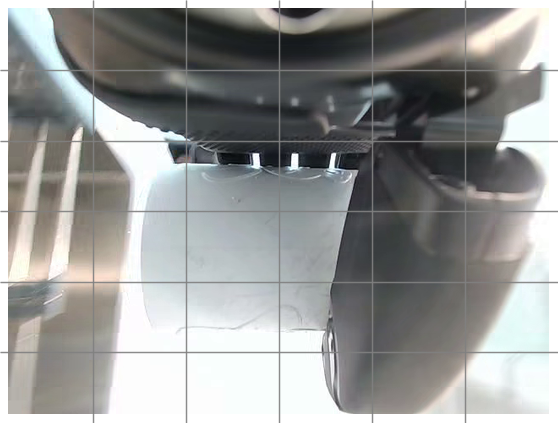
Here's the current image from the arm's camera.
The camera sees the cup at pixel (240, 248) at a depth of 7.6cm.
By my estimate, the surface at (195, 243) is 7.7cm from the camera.
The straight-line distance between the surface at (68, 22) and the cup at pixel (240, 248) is 5.8cm.
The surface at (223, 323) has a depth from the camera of 7.7cm.
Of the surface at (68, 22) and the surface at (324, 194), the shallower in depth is the surface at (68, 22).
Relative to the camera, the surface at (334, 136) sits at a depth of 6.1cm.
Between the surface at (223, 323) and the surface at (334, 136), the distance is 6.2cm.
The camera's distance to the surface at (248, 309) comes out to 7.6cm.
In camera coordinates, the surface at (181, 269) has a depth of 7.7cm.
